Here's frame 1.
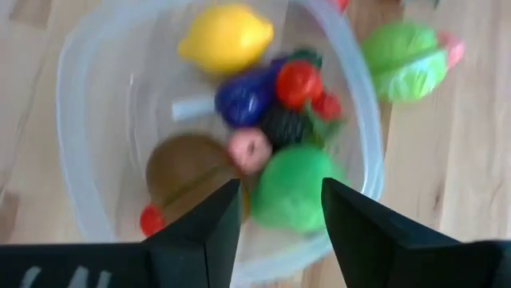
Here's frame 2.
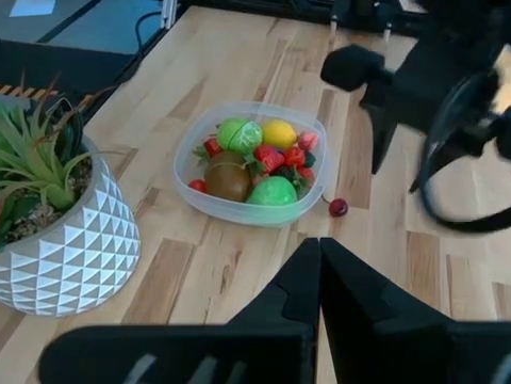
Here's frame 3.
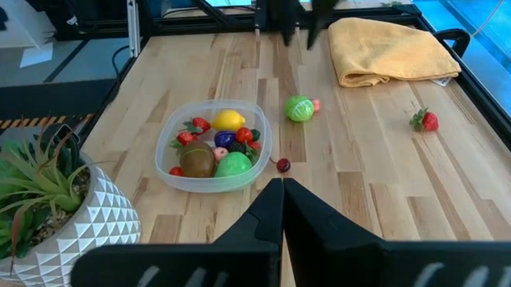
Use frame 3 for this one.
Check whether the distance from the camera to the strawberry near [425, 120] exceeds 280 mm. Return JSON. {"answer": true}
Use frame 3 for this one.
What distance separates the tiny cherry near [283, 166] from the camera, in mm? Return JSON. {"answer_mm": 399}
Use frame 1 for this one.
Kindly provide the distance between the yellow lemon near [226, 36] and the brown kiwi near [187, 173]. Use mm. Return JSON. {"answer_mm": 81}
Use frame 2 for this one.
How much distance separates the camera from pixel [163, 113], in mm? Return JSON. {"answer_mm": 512}
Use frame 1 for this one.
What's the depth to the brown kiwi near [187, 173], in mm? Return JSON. {"answer_mm": 136}
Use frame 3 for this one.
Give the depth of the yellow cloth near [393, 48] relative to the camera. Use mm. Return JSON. {"answer_mm": 538}
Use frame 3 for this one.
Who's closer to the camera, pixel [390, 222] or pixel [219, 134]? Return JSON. {"answer": "pixel [390, 222]"}
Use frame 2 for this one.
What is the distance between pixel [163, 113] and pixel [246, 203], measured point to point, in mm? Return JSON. {"answer_mm": 217}
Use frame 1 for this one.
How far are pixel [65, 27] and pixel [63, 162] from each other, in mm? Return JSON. {"answer_mm": 102}
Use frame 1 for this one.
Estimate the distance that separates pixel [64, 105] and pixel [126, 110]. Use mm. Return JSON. {"answer_mm": 47}
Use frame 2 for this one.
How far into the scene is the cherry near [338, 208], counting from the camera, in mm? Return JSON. {"answer_mm": 388}
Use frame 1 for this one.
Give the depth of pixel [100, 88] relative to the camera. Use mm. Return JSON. {"answer_mm": 188}
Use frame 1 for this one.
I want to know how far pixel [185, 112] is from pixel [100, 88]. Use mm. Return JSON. {"answer_mm": 67}
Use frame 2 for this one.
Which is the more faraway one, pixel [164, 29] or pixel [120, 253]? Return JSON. {"answer": "pixel [164, 29]"}
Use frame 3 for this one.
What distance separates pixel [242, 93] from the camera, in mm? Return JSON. {"answer_mm": 538}
